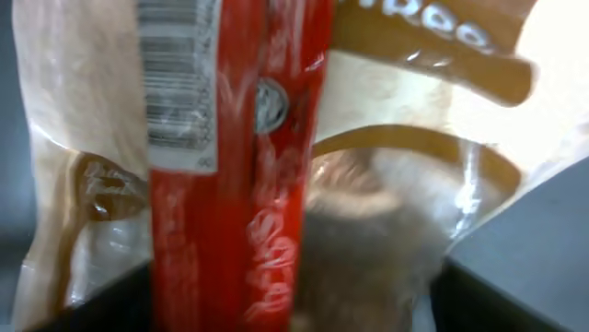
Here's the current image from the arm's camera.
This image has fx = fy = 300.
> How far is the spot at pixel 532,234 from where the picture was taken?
About 8.9 cm from the camera.
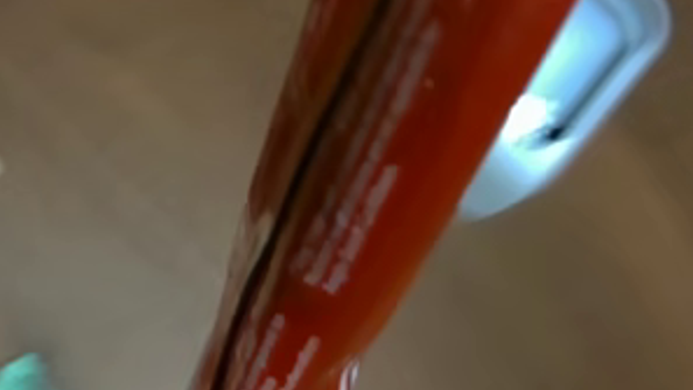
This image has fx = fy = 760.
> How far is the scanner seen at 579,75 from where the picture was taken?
About 38.8 cm from the camera.
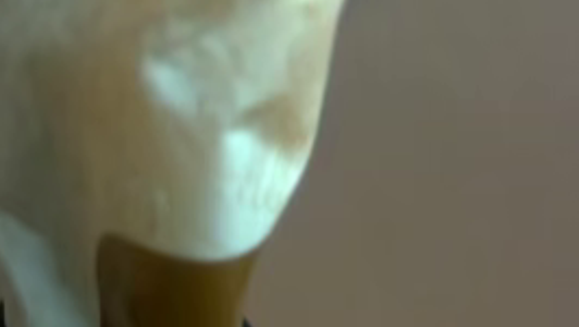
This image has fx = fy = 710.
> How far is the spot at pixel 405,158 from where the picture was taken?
About 36.7 cm from the camera.
